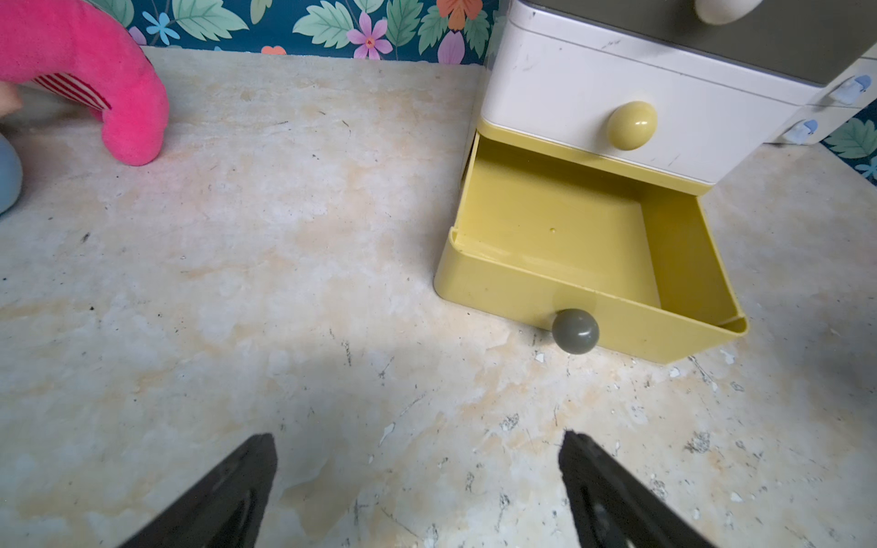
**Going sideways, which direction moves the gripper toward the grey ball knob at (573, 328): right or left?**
right

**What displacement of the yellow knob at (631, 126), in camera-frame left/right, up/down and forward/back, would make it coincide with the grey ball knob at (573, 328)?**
left by 39 millimetres, down by 124 millimetres, back by 1 millimetre

